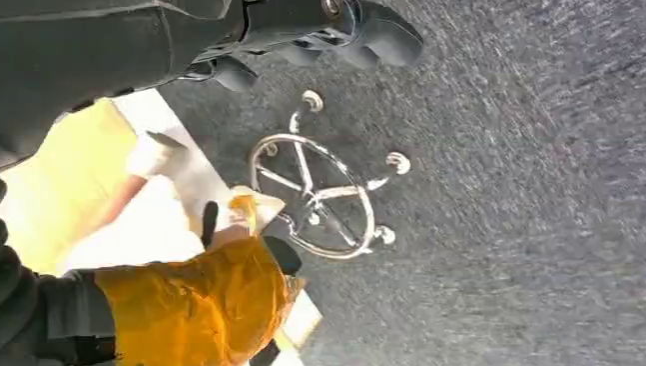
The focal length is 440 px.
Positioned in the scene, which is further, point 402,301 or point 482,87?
point 402,301

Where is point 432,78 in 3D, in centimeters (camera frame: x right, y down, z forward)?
(17.9, -17.1, 71.4)

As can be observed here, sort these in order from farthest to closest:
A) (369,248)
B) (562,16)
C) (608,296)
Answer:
(369,248)
(608,296)
(562,16)

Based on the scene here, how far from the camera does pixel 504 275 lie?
2.784ft

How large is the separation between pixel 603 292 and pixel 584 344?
5.53 inches

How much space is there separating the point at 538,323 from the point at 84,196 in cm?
102.3

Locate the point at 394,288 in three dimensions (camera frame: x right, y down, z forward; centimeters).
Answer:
(17.0, 25.1, 105.2)

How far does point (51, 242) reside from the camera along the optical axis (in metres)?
0.94

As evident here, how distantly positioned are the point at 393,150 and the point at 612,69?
369mm

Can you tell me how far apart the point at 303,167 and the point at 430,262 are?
33.8 centimetres

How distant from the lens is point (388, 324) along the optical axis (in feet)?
3.74

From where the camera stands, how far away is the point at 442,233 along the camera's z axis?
878 millimetres

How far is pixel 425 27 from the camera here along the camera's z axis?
0.67m

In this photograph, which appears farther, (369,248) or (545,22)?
(369,248)

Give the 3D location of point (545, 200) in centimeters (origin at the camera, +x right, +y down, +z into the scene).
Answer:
(36.0, 2.8, 72.0)

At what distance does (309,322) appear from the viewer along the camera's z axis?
1.32m

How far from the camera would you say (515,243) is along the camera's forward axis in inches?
31.37

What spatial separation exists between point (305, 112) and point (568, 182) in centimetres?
49.7

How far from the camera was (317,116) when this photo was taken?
90.1 centimetres

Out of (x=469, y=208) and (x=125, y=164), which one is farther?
(x=125, y=164)

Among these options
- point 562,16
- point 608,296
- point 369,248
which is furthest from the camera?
point 369,248

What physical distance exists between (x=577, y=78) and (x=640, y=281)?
1.150 feet

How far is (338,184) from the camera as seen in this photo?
91.9 cm
